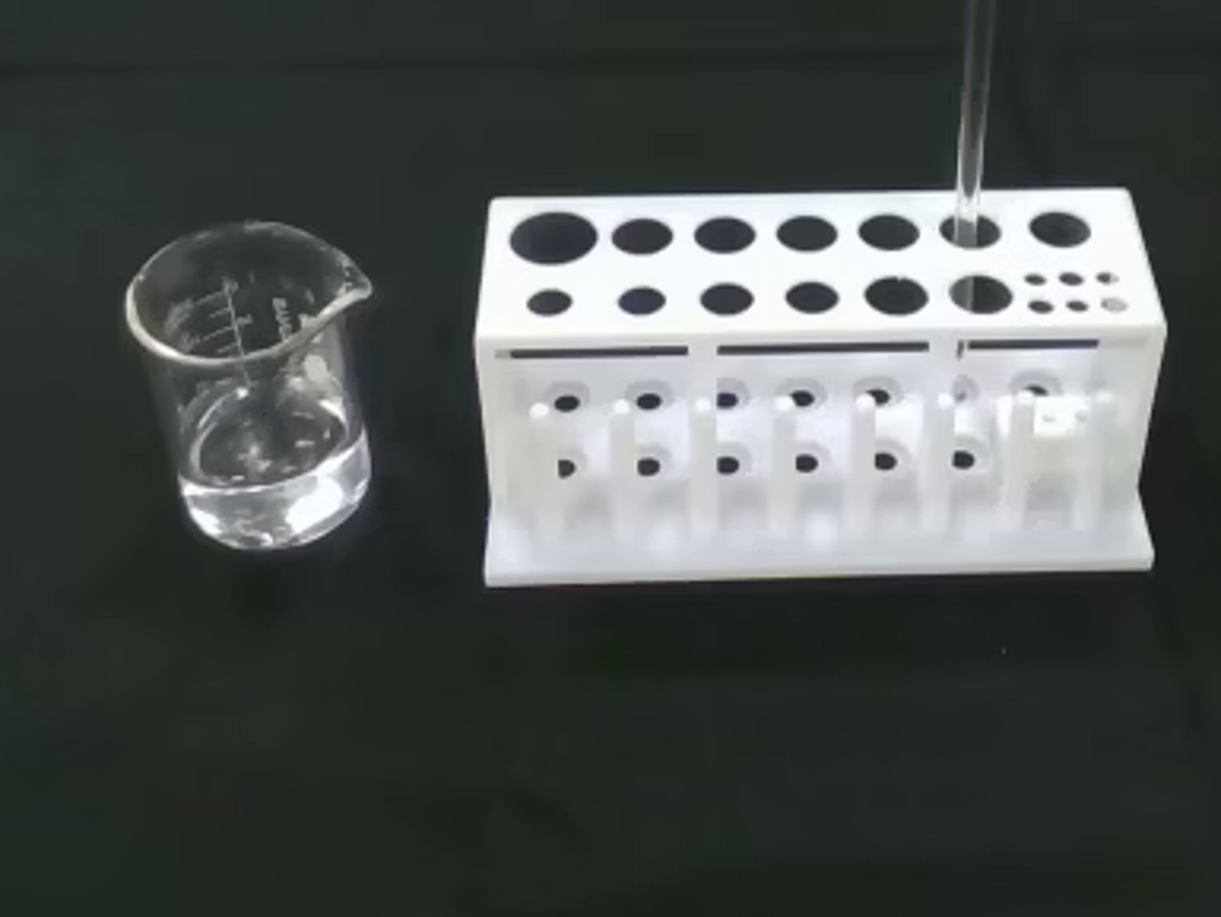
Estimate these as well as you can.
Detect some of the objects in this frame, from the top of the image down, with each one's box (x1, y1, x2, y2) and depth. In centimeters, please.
1. white test tube rack: [476, 190, 1167, 587], 66.5 cm
2. clear glass beaker: [127, 222, 371, 549], 67.2 cm

